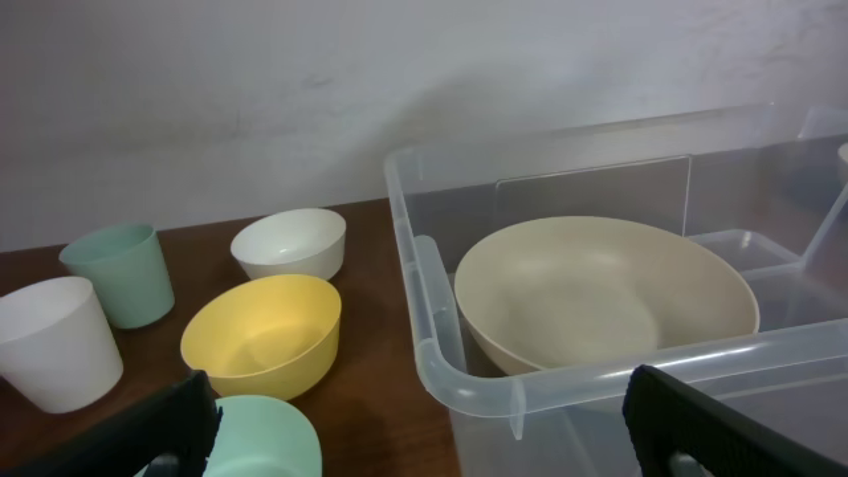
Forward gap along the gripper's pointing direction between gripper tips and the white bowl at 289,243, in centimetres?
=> 37.5
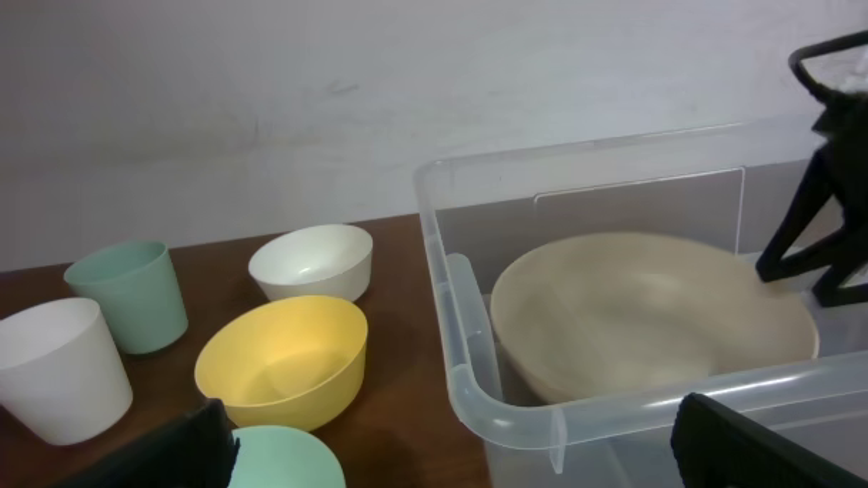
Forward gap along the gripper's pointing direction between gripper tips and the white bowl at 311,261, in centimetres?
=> 37.5
